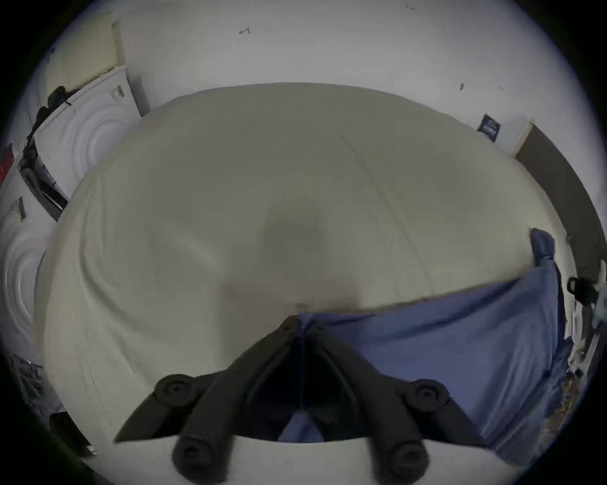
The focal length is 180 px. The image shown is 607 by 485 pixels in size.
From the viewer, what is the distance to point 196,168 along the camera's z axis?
0.657 ft

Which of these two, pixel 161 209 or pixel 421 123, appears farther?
pixel 421 123

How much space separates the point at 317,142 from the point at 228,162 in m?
0.125

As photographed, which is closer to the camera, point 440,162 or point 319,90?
point 440,162

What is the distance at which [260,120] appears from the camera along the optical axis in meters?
0.276

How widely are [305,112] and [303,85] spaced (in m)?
0.379

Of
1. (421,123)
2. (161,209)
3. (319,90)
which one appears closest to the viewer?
(161,209)

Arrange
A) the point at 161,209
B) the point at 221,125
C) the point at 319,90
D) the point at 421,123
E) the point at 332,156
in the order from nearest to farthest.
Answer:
1. the point at 161,209
2. the point at 332,156
3. the point at 221,125
4. the point at 421,123
5. the point at 319,90

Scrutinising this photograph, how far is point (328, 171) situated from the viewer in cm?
19.3

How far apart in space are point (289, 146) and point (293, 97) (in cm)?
30.1

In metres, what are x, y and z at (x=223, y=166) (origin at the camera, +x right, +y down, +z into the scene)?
(-0.102, -0.098, 0.199)

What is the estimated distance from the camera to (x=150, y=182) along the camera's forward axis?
19.2 cm

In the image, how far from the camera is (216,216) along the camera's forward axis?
163 mm

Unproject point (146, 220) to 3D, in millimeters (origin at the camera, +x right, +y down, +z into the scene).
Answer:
(-188, -27, 159)

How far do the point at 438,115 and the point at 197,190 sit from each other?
0.913m

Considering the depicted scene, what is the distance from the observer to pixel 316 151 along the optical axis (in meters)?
0.215

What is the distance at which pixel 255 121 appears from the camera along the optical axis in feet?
0.901

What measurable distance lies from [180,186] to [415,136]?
42.6 cm

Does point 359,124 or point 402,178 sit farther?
point 359,124

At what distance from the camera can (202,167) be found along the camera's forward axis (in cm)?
20.0

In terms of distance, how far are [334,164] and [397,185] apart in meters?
0.080

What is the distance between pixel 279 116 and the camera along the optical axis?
0.286 meters

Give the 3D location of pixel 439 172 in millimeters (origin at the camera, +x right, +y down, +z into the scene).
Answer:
(216, -114, 217)
